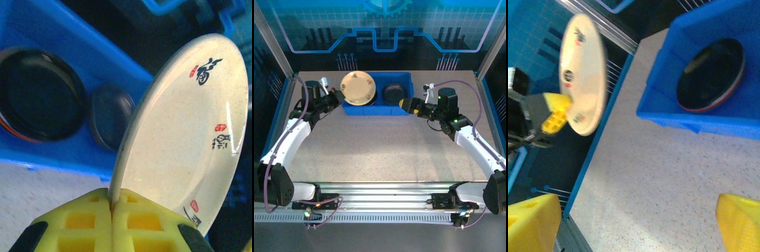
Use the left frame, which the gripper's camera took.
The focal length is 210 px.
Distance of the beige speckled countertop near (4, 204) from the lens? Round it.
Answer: 10 inches
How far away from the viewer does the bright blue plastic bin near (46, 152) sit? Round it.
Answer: 13 inches
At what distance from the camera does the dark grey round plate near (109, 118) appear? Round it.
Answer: 18 inches
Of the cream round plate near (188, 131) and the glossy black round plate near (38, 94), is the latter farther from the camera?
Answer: yes
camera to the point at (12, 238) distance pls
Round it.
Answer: 10 inches
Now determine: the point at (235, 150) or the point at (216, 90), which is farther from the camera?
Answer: the point at (235, 150)
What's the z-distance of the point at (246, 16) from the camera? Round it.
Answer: 19 inches
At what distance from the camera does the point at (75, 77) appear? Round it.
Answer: 14 inches
